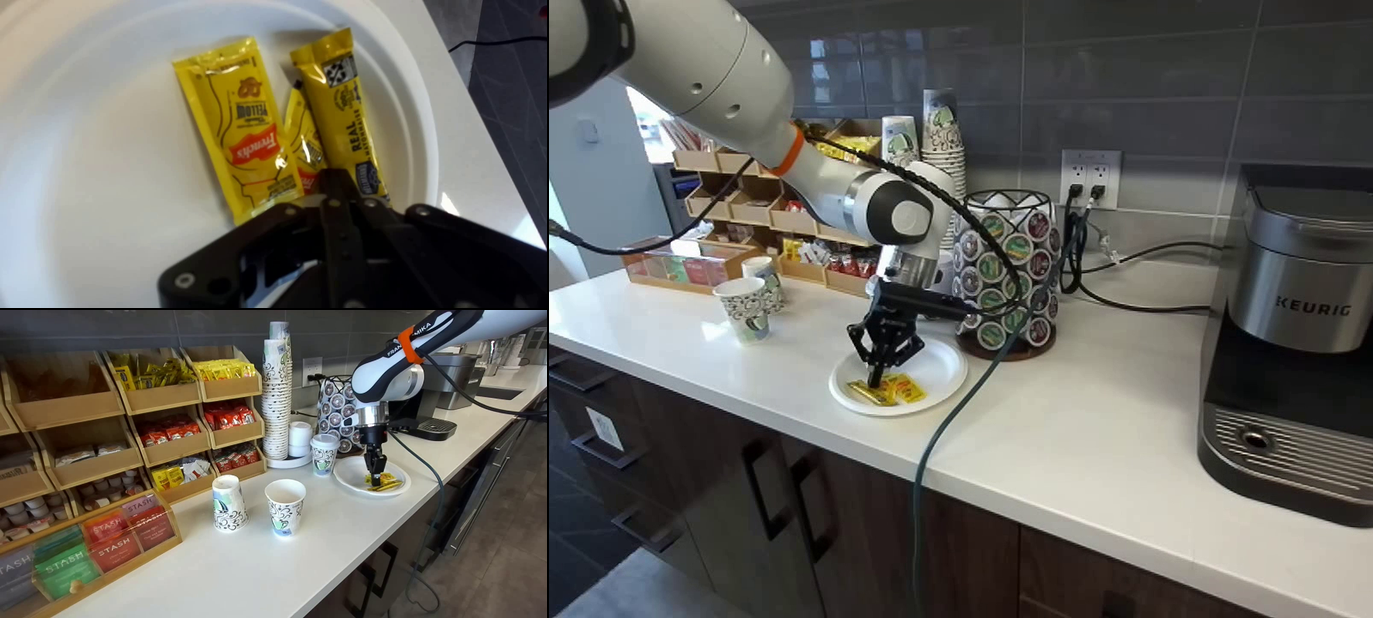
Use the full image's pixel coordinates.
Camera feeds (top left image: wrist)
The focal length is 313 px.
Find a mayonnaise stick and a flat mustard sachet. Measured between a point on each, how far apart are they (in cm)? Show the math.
Mayonnaise stick: pixel (341, 110), depth ≈ 15.6 cm
Flat mustard sachet: pixel (239, 128), depth ≈ 14.4 cm
Gap across the image ≈ 5.1 cm
Depth gap = 15.6 - 14.4 = 1.2 cm
Straight-line distance = √(gap across the image² + depth gap²) = √(5.1² + 1.2²) = 5.2 cm
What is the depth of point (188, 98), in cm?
13.7
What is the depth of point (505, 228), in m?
0.254
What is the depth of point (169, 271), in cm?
8.9
